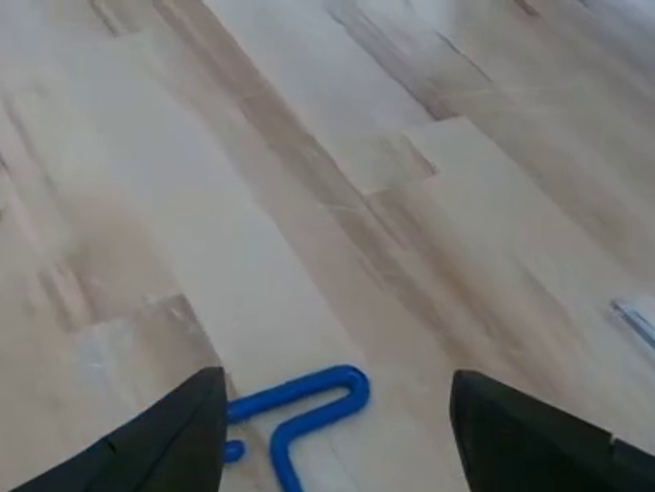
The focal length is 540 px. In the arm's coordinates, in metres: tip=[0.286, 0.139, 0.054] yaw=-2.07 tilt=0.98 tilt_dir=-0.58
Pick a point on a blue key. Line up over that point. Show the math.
Blue key: at (294, 424)
Going straight down, the gripper lands at: (301, 489)
Offset right in the image ~ -0.003 m
Offset up in the image ~ 0.020 m
Image right, in the arm's axes = (cos(yaw), sin(yaw)) = (cos(-2.07), sin(-2.07)) = (-0.479, -0.878)
Image up, in the arm's axes = (-sin(yaw), cos(yaw)) = (0.878, -0.479)
Move = offset right * image right + offset up * image up = -0.003 * (-0.479, -0.878) + 0.020 * (0.878, -0.479) = (0.019, -0.007) m
Goal = tip + move = (0.286, 0.139) + (0.019, -0.007) = (0.305, 0.132) m
Distance to move = sqrt(0.019**2 + (-0.007)**2) = 0.02025 m
Lined up already (within 0.02 m)? 0.02025 >= 0.02, so no
